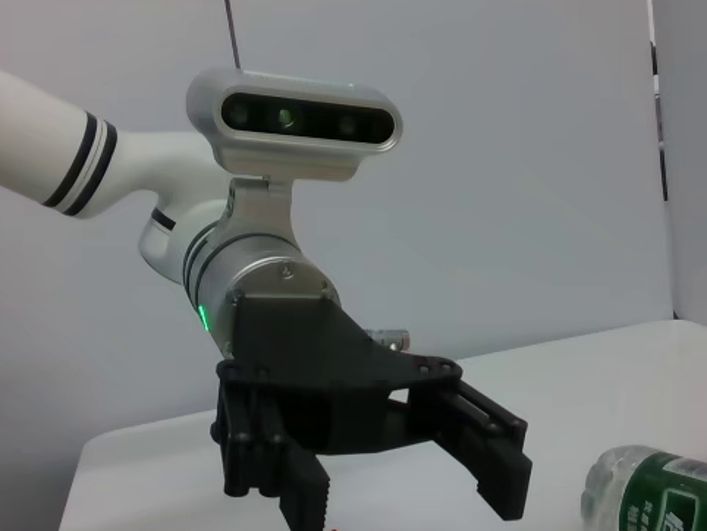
- the bottle at (687, 518) camera depth: 16.2 inches
- direct distance the bottle at (687, 518)–point (578, 451): 8.1 inches
- camera depth of point (189, 145): 20.1 inches
- depth of point (66, 346): 32.3 inches
- point (317, 93) depth estimate: 14.0 inches
- sensor-to-point (222, 27) distance: 32.1 inches
- point (562, 72) depth estimate: 34.0 inches
